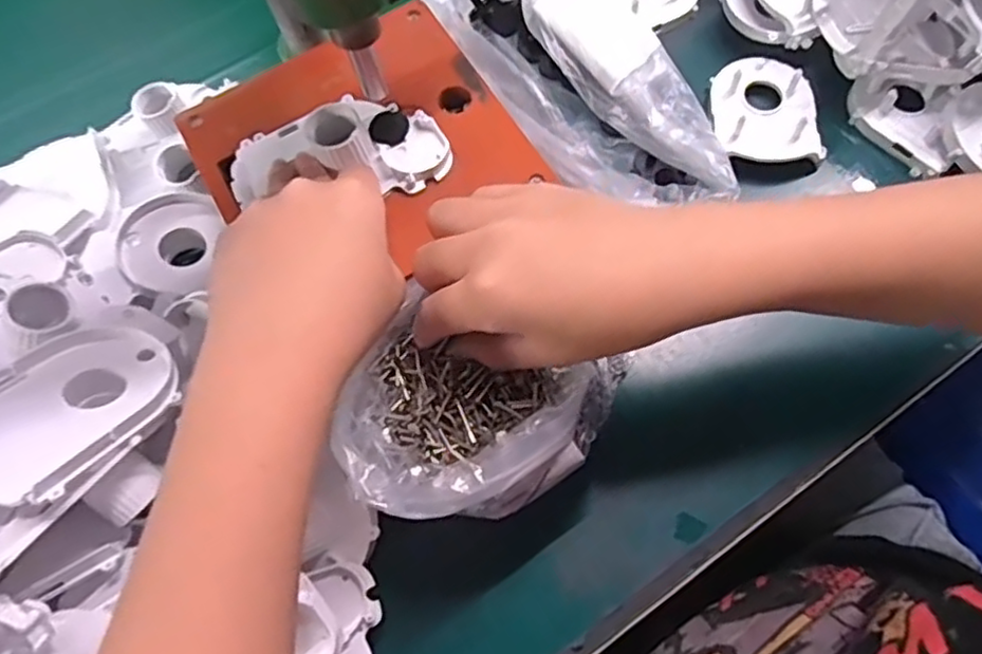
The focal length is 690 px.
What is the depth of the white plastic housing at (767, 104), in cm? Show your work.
Edge pixels: (710, 110), (816, 110)
Real span ≈ 6.7 cm
Apparent span = 816 − 710 = 106 px
Distance = focal length × real span / apparent span = 690 × 6.7 / 106 = 43.6 cm
